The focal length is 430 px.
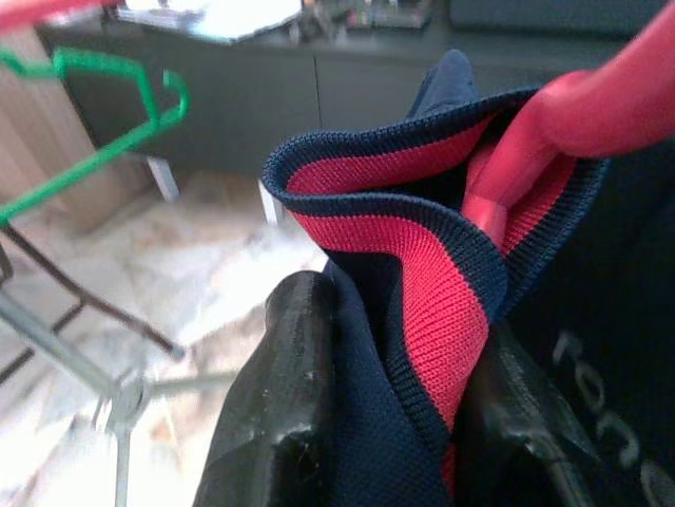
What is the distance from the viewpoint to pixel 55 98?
1099 millimetres

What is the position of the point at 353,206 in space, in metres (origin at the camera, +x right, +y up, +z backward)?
(0.002, 0.008, -0.068)

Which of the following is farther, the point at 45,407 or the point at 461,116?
the point at 45,407

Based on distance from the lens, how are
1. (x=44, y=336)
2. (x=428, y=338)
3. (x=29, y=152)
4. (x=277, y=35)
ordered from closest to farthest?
1. (x=428, y=338)
2. (x=44, y=336)
3. (x=277, y=35)
4. (x=29, y=152)

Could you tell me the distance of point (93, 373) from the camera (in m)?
0.514

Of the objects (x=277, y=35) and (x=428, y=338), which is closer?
(x=428, y=338)

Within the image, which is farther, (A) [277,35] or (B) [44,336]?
(A) [277,35]

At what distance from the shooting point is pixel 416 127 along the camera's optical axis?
0.069 meters

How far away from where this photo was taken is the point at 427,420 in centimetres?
6.2

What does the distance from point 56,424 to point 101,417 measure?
0.442 m

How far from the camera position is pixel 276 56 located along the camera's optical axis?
2.682 ft

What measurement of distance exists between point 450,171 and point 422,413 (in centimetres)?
4.1

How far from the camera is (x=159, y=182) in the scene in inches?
52.75

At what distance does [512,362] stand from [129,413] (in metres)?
0.636

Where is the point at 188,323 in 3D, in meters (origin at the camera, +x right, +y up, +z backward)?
(-0.357, -0.157, -1.011)

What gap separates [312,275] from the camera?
0.085m

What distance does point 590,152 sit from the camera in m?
0.061

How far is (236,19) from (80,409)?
2.762 ft

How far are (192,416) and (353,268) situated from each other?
2.866 ft

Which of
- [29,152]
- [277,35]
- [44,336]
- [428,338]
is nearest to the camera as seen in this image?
[428,338]

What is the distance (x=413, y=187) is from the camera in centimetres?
7.8

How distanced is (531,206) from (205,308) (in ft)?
3.432

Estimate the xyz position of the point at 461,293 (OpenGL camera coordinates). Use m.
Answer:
(0.018, -0.005, -0.062)
